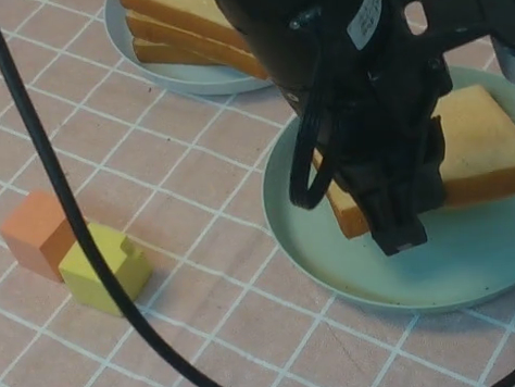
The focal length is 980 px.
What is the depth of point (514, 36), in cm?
40.3
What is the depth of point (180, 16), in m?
0.614
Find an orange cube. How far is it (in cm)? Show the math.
Position in the image: (38, 235)
Edge pixels: (20, 203), (58, 266)
Size in the image = √((58 - 20)² + (266 - 203)²) = 74 px
True size ≈ 4.4 cm
Distance = focal length × true size / size in the image = 980 × 4.4 / 74 = 58.3 cm
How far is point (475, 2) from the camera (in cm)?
41.3
